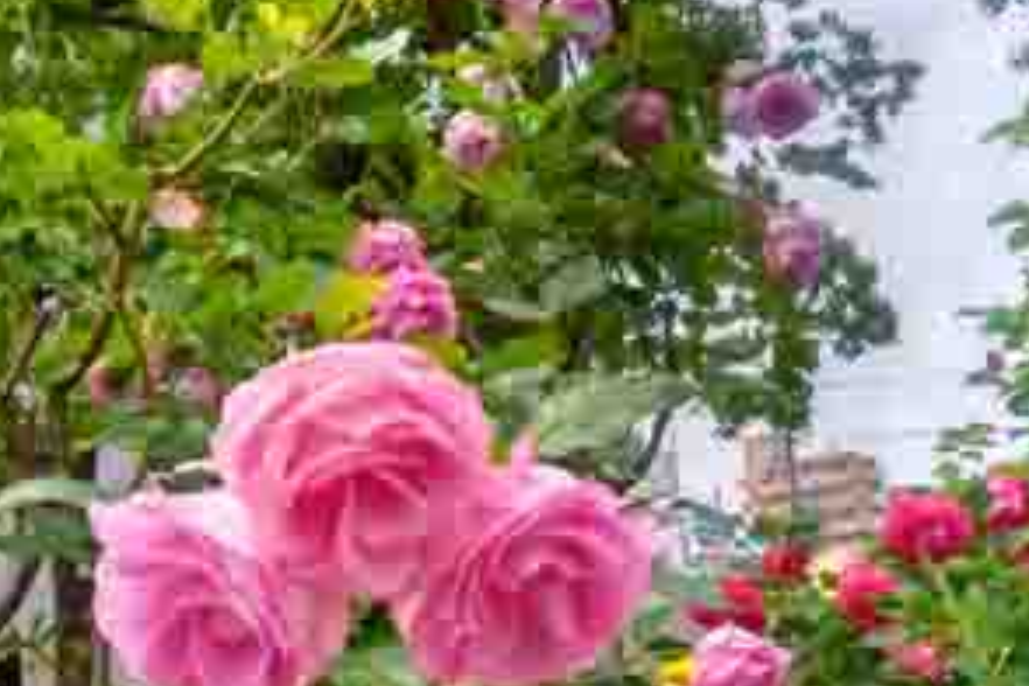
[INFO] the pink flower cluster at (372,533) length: 17.5 centimeters
